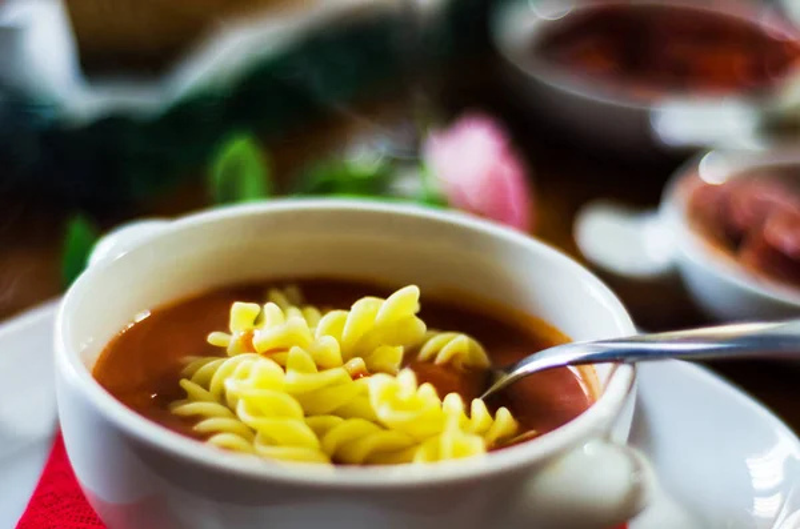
1. Please tell me how long the pink flower is. Answer in a sentence.
It comes to about 0.041 metres.
2. hmm, the bowl handle @ (626, 241) or the bowl rim @ (348, 475), which one is actually larger
Tell me briefly.
The bowl rim, at its longest.
3. Find the distance between the bowl rim @ (348, 475) and the camera. Tell me briefly.
Depth: 0.277 metres.
4. I want to know how far the pink flower @ (480, 171) is from the bowl handle @ (626, 241). Tell me briefly.
~0.060 metres
